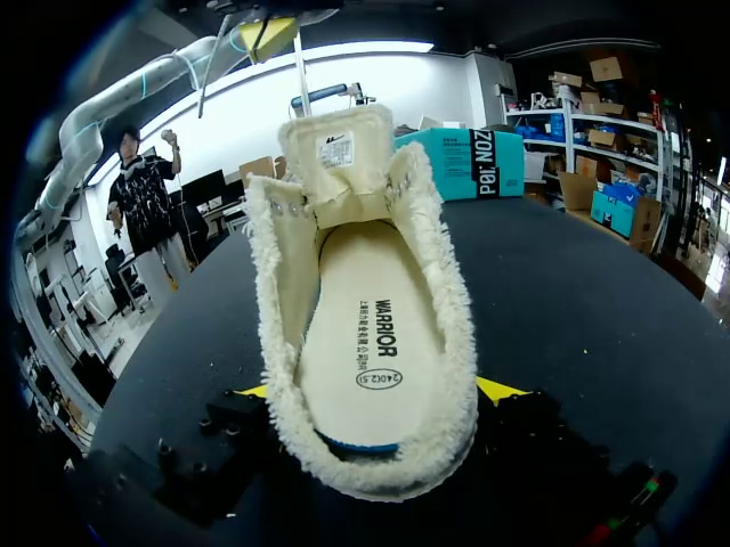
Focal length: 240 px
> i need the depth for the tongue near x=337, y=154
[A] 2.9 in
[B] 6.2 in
B
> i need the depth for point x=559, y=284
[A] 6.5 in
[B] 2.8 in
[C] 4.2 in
A
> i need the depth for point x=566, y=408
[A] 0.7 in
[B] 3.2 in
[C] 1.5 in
B
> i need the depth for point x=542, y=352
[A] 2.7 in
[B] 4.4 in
B
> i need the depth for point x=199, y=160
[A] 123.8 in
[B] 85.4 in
B
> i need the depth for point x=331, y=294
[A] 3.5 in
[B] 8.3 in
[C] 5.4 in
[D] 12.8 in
C
